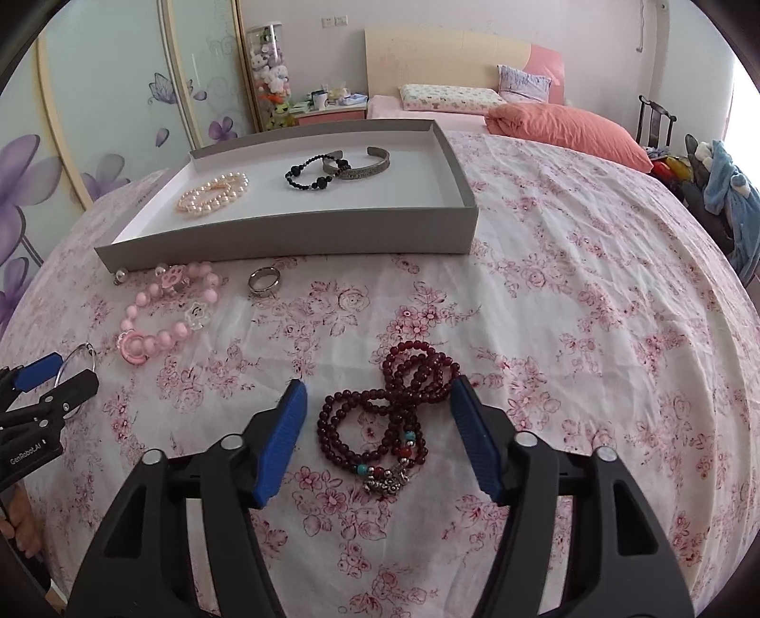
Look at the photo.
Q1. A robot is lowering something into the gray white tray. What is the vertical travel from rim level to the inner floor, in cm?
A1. around 3.2 centimetres

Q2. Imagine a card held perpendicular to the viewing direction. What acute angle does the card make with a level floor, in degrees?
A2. around 39 deg

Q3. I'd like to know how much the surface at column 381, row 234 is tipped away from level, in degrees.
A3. around 86 deg

